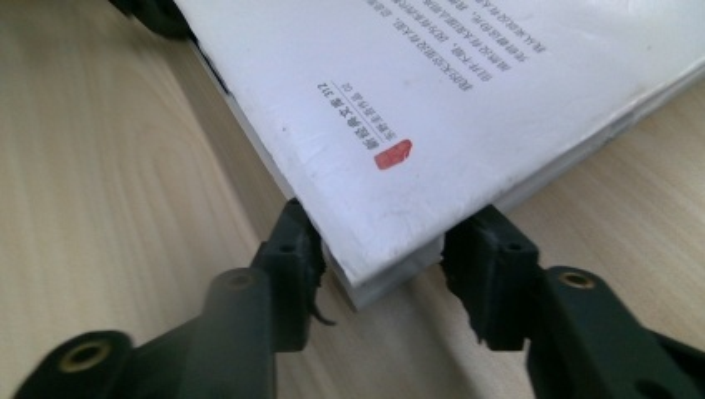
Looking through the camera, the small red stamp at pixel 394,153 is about 8.2cm away.
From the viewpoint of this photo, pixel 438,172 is 8.0cm away.
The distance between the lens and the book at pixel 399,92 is 9.0cm.
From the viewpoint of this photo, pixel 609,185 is 13.4cm away.
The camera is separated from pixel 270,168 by 13.2cm.
